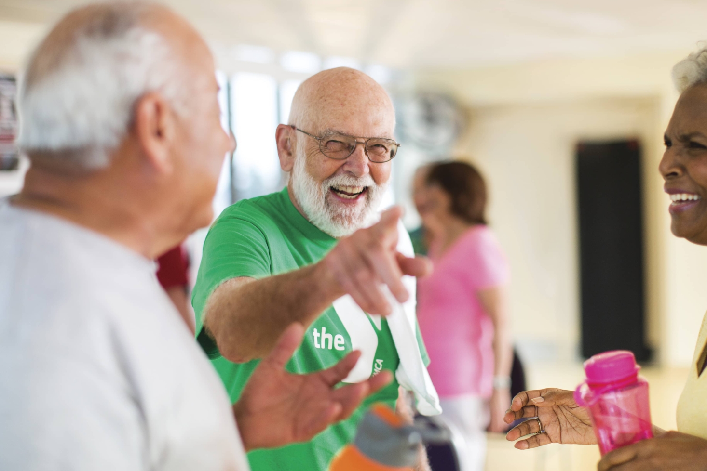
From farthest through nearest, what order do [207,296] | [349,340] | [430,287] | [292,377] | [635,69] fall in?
[635,69] > [430,287] > [349,340] > [207,296] > [292,377]

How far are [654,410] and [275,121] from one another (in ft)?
14.7

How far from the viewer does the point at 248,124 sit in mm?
6867

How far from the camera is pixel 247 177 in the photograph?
6808mm

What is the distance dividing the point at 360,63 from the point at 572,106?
2557 millimetres

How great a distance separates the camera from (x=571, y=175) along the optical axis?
7988 millimetres

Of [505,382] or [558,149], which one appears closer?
[505,382]

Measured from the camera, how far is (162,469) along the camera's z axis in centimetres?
75

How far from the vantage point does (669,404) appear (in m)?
5.95

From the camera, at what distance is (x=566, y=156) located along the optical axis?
26.3ft

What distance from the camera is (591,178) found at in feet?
25.5

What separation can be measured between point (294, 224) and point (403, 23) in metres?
4.21

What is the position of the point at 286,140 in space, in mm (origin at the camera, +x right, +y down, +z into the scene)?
(-168, -239, 1753)

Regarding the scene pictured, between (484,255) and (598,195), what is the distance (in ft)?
15.8

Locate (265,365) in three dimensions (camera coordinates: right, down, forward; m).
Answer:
(-0.13, 0.19, 1.02)

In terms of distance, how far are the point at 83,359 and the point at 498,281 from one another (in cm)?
296

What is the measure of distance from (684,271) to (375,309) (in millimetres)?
7244

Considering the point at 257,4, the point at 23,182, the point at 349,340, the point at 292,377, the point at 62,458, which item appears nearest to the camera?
the point at 62,458

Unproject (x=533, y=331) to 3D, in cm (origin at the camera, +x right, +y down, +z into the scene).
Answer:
(211, 113, 818)

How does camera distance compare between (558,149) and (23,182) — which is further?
(558,149)

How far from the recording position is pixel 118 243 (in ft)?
2.61

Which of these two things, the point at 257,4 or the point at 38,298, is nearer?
the point at 38,298

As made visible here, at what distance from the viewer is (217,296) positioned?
1246mm
